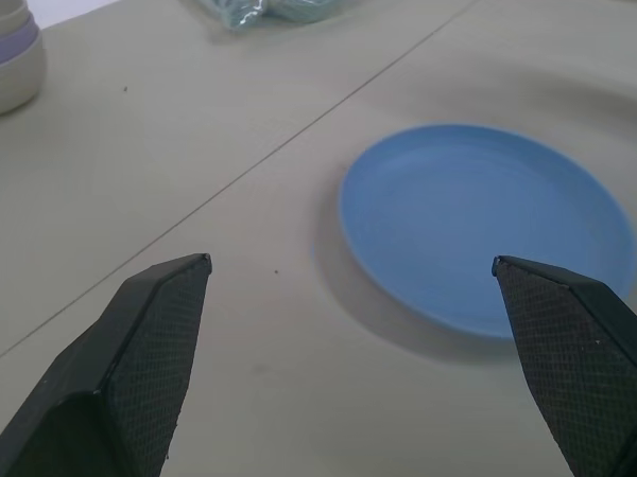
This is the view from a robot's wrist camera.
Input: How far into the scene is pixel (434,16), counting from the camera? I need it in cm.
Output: From the lens, pixel (434,16) is about 54.1 cm away.
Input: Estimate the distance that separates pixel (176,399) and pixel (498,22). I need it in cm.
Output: Going straight from pixel (176,399) to pixel (498,22) covers 60.2 cm.
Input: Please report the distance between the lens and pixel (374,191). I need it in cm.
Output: From the lens, pixel (374,191) is about 31.1 cm away.
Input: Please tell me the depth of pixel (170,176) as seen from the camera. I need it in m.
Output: The depth of pixel (170,176) is 0.342 m.
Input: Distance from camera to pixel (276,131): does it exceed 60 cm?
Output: no
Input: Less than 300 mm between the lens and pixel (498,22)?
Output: no
